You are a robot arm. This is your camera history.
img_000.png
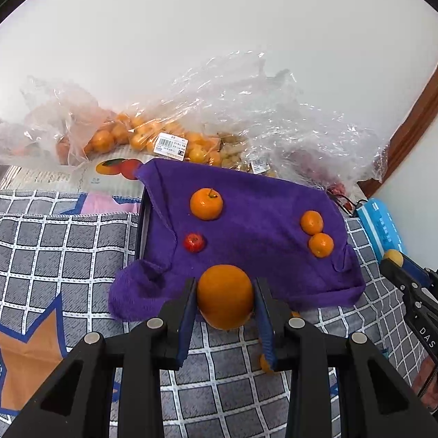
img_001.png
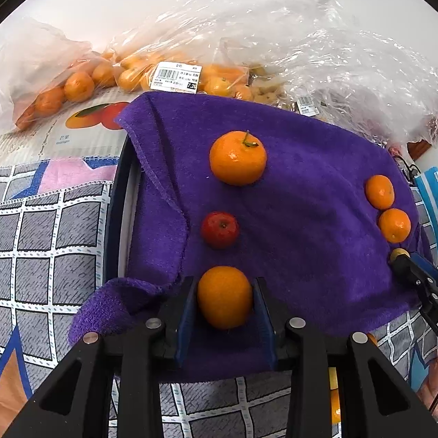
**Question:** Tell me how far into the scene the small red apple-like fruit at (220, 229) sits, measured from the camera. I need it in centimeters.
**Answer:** 13.0

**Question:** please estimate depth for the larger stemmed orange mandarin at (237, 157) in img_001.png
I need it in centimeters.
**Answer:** 14.0

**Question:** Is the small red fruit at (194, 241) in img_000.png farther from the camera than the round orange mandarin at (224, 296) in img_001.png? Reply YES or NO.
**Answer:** YES

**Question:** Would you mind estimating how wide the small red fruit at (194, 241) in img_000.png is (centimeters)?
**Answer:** 2.4

